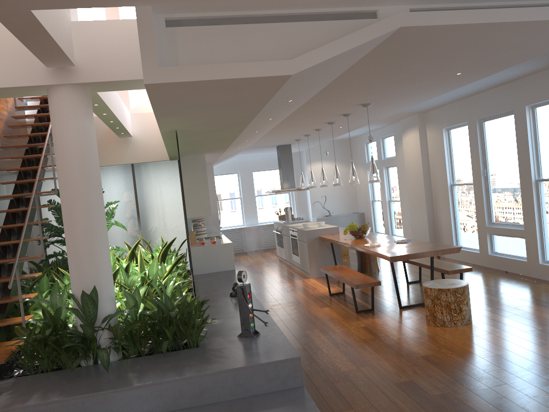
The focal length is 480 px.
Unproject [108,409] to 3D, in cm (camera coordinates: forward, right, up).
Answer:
(319, -112, -136)

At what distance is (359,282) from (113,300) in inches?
114

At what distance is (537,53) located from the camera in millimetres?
4166

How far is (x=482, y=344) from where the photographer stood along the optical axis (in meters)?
4.29

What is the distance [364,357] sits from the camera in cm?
428

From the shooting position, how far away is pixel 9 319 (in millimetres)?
4223

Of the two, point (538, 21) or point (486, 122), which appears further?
point (486, 122)

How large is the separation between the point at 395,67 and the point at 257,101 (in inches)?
52.5

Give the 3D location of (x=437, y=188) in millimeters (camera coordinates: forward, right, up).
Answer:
(8759, 3007, 321)

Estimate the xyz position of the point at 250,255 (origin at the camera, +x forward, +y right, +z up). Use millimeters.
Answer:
(12053, -618, -1244)

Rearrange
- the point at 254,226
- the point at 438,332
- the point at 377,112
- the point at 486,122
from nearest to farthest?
the point at 438,332 → the point at 377,112 → the point at 486,122 → the point at 254,226

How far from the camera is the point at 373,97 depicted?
5548mm

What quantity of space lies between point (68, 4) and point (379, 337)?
3909 mm

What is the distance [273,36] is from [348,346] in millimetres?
3002

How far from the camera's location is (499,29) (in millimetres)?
3313

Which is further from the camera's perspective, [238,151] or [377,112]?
[238,151]

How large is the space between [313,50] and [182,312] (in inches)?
90.9

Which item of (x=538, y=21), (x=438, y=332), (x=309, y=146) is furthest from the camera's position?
(x=309, y=146)

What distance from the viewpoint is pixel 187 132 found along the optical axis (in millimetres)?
4912

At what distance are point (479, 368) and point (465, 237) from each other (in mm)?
4776

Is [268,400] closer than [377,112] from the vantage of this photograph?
Yes

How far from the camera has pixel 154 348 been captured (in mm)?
3928

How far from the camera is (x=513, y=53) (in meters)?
4.09
